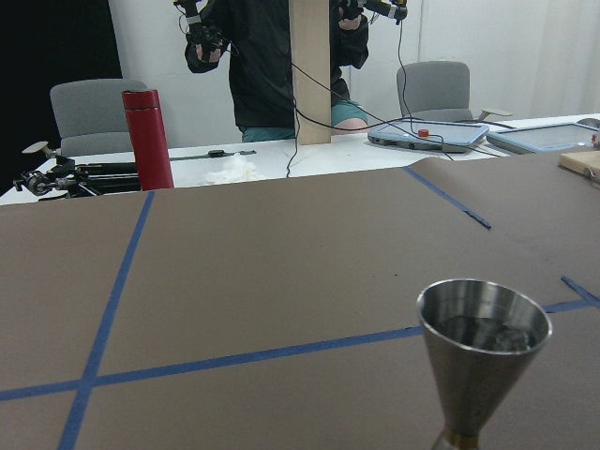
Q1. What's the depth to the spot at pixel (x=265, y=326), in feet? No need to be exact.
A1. 1 ft.

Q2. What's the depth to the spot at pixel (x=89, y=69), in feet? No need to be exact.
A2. 7 ft.

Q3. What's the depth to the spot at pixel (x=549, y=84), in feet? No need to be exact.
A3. 9 ft.

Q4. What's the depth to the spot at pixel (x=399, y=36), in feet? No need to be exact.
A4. 8 ft.

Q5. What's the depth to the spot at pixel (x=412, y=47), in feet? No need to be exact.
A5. 8 ft.

